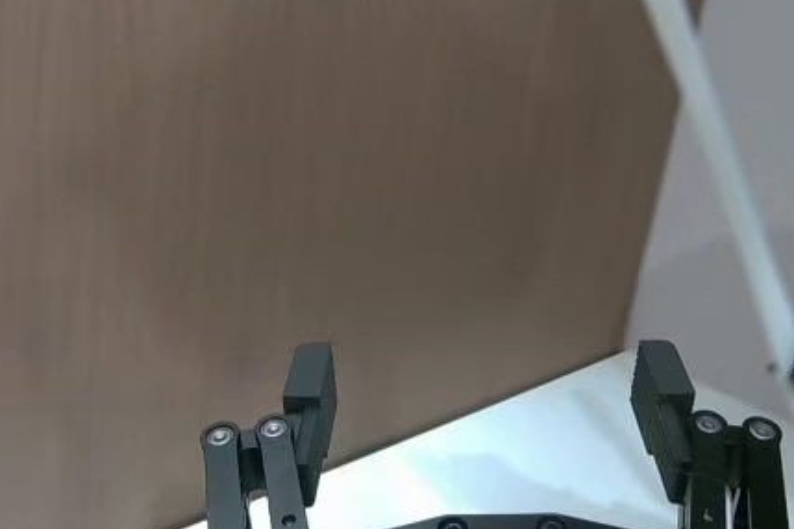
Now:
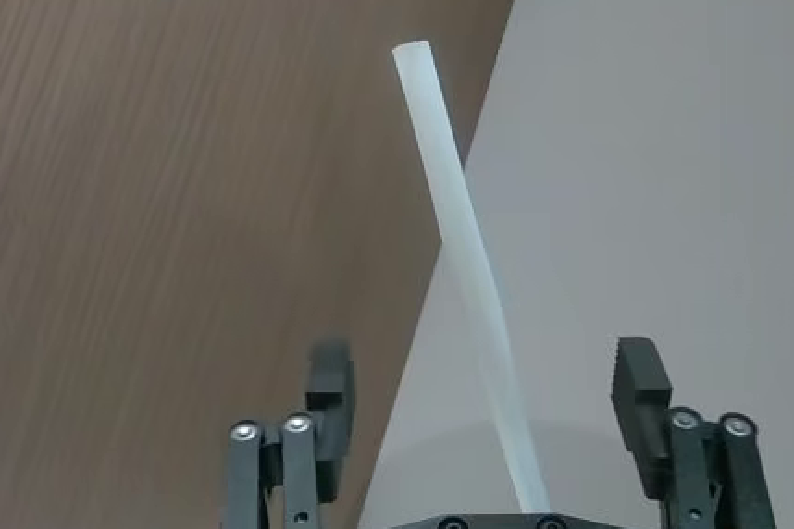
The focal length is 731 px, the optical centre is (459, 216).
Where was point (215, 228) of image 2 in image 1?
[462, 42]
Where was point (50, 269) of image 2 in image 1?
[331, 82]
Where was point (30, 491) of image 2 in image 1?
[343, 267]
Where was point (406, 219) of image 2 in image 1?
[649, 28]
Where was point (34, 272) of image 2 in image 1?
[319, 85]
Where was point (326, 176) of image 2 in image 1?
out of view
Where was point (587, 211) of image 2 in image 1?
out of view
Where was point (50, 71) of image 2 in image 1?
out of view
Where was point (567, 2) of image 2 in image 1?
out of view
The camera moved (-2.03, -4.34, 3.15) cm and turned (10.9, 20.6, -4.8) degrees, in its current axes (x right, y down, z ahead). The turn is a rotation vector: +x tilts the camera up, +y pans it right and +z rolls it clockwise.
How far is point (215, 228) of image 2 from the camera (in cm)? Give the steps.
Same point in image 1: (462, 42)
Lens distortion: small
With the camera's turn undone = (462, 42) rotated by (-10.9, -20.6, 4.8) degrees = (201, 169)
Disparity in y = 169 - 228 = -59 px
Pixels from centre = 169 - 216 = -47 px
Depth = (focal length * move down - pixels from centre * move ahead) / disparity = (731 * (-4.34) - (-47) * 3.15) / (-59) = (-3172.54 - (-148.05)) / (-59) = -3024.49 / (-59) = 51.3 cm
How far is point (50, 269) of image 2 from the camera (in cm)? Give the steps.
Same point in image 1: (331, 82)
Lens distortion: small
With the camera's turn undone = (331, 82) rotated by (-10.9, -20.6, 4.8) degrees = (41, 192)
Disparity in y = 192 - 269 = -77 px
Pixels from centre = 192 - 216 = -24 px
Depth = (focal length * move down - pixels from centre * move ahead) / disparity = (731 * (-4.34) - (-24) * 3.15) / (-77) = (-3172.54 - (-75.6)) / (-77) = -3096.94 / (-77) = 40.2 cm
